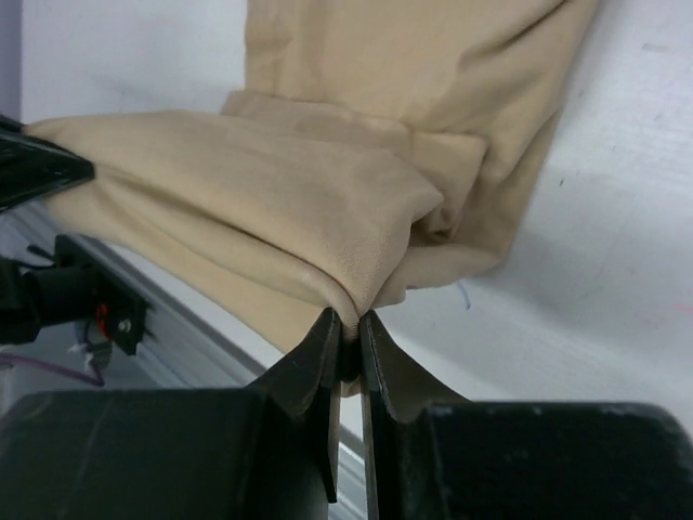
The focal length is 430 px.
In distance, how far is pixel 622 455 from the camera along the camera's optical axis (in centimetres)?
3.1

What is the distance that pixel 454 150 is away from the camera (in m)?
0.216

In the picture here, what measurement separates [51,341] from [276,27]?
0.575 m

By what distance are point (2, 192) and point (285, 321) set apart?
192 mm

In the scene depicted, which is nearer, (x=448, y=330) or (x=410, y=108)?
(x=410, y=108)

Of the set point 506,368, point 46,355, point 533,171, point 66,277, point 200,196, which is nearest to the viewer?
point 200,196

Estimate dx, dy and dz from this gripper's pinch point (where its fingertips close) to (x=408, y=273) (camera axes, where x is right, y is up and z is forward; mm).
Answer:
(23, 15, 23)

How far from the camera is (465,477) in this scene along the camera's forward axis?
0.098 ft

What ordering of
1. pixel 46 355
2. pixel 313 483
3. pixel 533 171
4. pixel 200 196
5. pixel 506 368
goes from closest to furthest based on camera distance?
pixel 313 483
pixel 200 196
pixel 533 171
pixel 506 368
pixel 46 355

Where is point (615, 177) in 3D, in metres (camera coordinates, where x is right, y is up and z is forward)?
(0.122, 0.042, 0.197)

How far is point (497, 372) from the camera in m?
0.241

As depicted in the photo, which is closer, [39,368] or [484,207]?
[484,207]

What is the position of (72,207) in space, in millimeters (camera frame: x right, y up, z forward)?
(-170, 36, 253)

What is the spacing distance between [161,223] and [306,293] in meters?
0.097

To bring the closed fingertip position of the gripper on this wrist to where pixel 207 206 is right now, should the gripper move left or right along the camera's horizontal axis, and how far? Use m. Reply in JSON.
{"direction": "left", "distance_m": 0.062}

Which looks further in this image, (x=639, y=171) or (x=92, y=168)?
(x=92, y=168)

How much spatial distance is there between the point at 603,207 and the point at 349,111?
0.498ft

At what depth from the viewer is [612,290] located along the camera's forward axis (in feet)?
0.666

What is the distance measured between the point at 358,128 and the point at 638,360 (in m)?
0.191

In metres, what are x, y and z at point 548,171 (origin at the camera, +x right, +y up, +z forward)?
(0.097, 0.048, 0.213)

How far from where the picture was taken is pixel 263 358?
0.355 m

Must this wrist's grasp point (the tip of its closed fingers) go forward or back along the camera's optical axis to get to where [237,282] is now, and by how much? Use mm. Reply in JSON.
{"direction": "forward", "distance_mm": 33}

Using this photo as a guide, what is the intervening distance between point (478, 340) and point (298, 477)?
0.207m

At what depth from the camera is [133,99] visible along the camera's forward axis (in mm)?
420

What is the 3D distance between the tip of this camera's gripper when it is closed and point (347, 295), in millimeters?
14

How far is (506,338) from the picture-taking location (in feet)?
0.774

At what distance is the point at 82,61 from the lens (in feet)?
1.544
